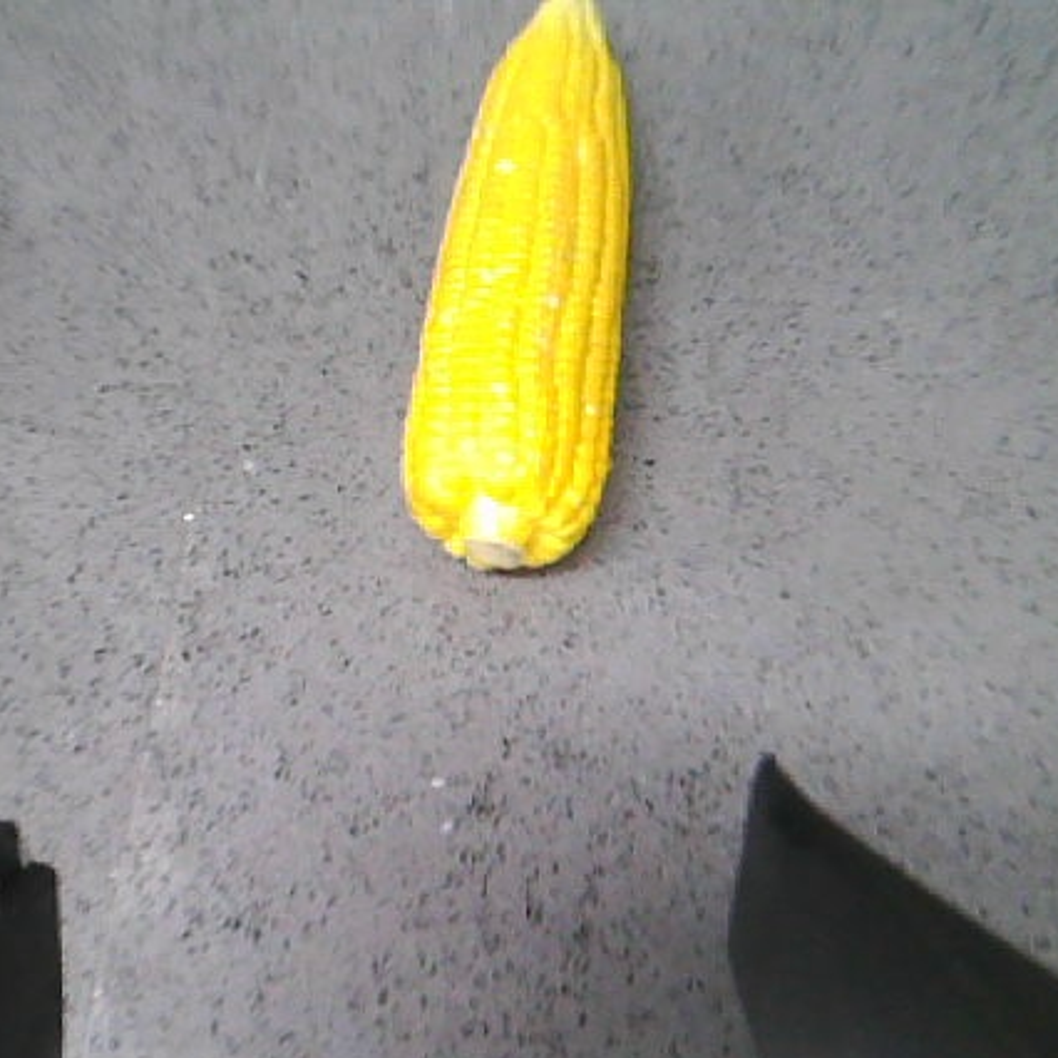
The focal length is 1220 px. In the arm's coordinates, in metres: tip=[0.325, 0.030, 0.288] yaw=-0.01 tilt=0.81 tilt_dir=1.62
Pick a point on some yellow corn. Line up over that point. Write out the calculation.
Yellow corn: at (512, 391)
Going straight down, the gripper lands at: (447, 1050)
Gap right in the image ≈ 0.023 m
Gap up in the image ≈ 0.137 m
Image right, in the arm's axes = (cos(yaw), sin(yaw)) = (cos(-0.01), sin(-0.01)) = (1.000, -0.010)
Image up, in the arm's axes = (-sin(yaw), cos(yaw)) = (0.010, 1.000)
Move = gap right × image right + gap up × image up = 0.023 × (1.000, -0.010) + 0.137 × (0.010, 1.000) = (0.024, 0.137) m
Target = tip + move = (0.325, 0.030) + (0.024, 0.137) = (0.349, 0.167) m
Distance to move = √(0.024² + 0.137²) = 0.139 m
Lined up before the move (within 0.02 m)? 0.139 ≥ 0.02, so no
